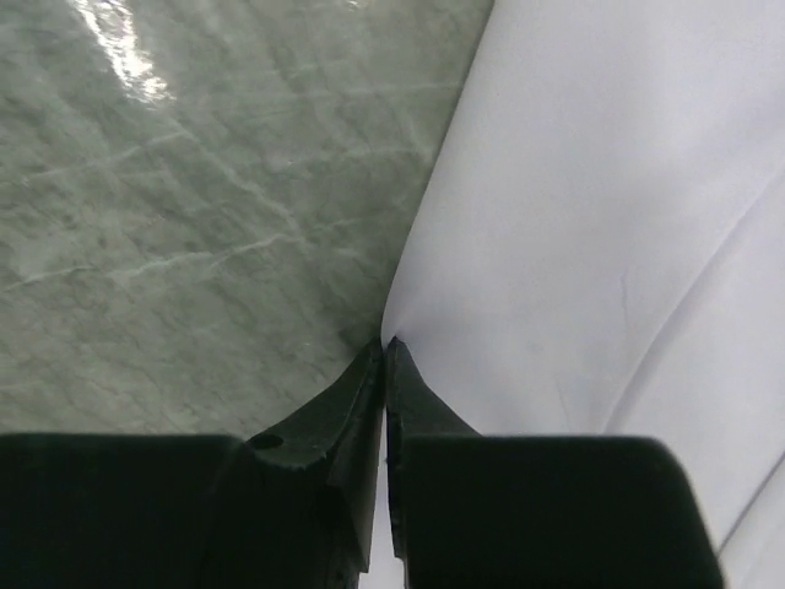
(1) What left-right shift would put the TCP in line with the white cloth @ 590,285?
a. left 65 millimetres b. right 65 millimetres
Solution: b. right 65 millimetres
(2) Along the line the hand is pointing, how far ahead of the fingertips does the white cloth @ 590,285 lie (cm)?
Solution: 1.8 centimetres
